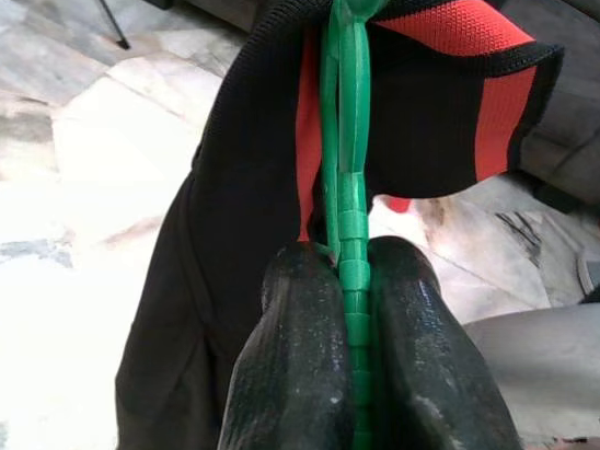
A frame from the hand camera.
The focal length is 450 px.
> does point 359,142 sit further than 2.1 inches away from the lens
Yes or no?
yes
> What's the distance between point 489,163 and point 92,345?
~33.6 inches
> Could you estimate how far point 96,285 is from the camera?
~35.3 inches
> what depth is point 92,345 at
~32.5 inches
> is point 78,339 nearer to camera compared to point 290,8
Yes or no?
no
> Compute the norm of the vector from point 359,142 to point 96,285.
~36.4 inches
